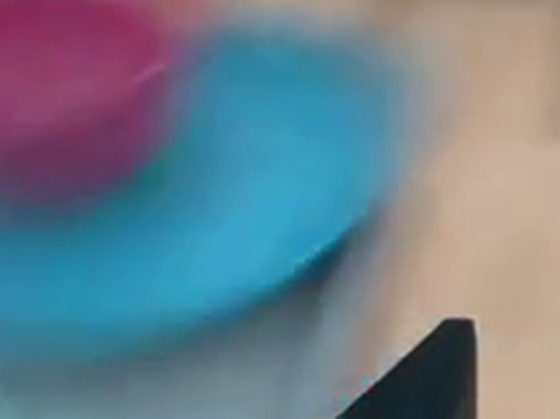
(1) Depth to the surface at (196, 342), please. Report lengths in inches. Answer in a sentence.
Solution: The camera is separated from the surface at (196, 342) by 15.3 inches.
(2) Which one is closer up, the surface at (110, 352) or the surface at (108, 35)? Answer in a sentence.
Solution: Depth-wise, of the surface at (110, 352) and the surface at (108, 35), the nearer is the surface at (110, 352).
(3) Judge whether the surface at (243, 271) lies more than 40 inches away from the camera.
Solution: No
